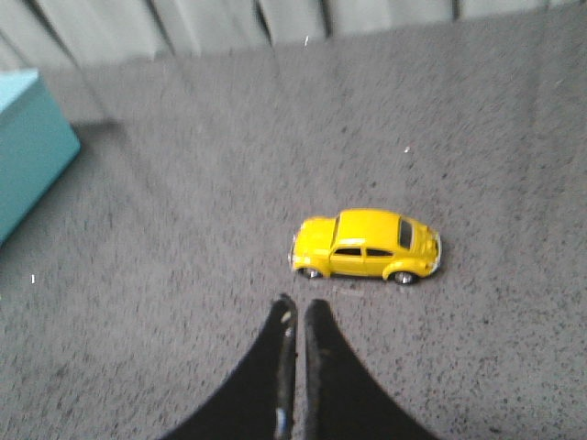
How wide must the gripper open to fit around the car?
Around 5.0 cm

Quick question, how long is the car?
Around 11.0 cm

